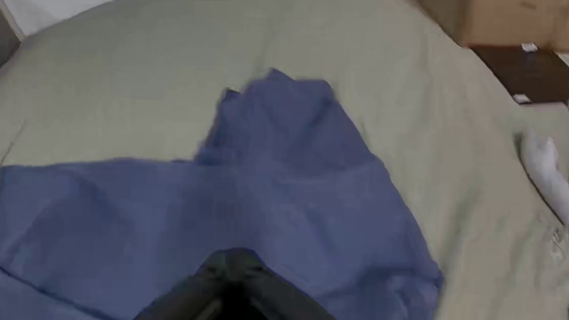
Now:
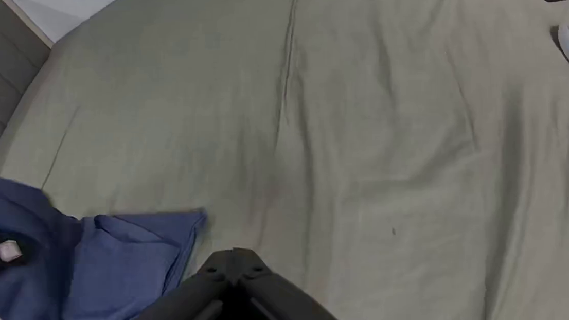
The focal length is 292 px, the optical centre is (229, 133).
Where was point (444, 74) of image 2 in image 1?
[394, 166]
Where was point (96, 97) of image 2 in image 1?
[49, 111]
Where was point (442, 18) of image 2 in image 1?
[406, 103]
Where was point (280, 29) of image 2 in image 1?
[241, 84]
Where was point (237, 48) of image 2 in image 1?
[195, 95]
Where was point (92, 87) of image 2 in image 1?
[48, 98]
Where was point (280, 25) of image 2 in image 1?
[241, 80]
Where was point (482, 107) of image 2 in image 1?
[425, 206]
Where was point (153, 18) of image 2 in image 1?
[122, 39]
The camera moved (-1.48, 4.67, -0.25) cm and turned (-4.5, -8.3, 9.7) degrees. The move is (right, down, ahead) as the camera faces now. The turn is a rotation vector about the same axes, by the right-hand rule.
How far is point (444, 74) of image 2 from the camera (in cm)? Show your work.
In image 1: (394, 166)
Lens distortion: too large to triangulate
Depth by eye ≈ 27.4 cm
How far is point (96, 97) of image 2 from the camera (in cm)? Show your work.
In image 1: (49, 111)
Lens distortion: too large to triangulate
Depth by eye ≈ 60.3 cm
